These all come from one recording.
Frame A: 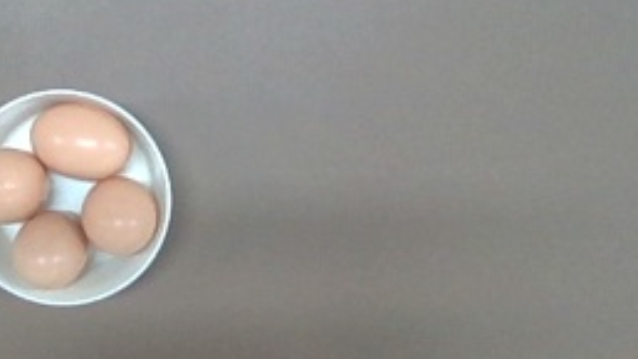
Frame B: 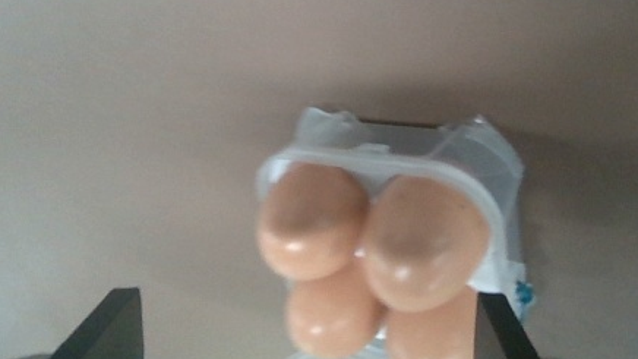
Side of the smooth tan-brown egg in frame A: left.
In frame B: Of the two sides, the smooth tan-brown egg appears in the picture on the right.
